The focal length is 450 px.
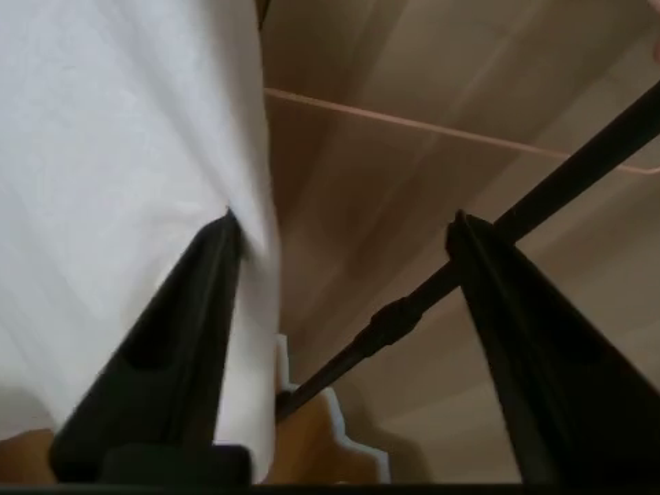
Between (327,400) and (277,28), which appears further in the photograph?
(327,400)

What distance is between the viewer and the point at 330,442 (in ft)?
3.752

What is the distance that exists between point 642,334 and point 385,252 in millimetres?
361

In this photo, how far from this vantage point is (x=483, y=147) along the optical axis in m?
0.532

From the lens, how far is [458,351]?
744 millimetres

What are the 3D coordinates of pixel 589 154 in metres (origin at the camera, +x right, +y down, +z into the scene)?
(0.129, -0.046, 0.224)

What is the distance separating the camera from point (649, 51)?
14.86 inches

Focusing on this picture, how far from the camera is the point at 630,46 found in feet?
1.265

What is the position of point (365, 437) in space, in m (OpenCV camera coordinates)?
(0.085, 0.471, 1.101)

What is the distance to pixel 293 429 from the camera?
112.8 centimetres

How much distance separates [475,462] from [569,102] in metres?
0.690

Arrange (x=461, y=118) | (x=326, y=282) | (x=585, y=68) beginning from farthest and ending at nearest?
(x=326, y=282) > (x=461, y=118) > (x=585, y=68)

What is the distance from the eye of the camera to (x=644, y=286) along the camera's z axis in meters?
0.485

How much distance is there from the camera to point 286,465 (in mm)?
1084

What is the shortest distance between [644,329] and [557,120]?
260 mm

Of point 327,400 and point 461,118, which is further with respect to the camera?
point 327,400

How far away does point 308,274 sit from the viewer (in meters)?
0.945

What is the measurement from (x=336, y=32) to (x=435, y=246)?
324 mm

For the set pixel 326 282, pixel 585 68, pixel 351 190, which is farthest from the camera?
pixel 326 282

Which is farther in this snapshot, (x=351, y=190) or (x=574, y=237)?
(x=351, y=190)

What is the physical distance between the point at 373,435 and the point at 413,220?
0.635 m

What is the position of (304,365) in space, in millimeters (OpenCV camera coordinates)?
(-64, 289, 1091)

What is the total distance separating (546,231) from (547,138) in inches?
5.05
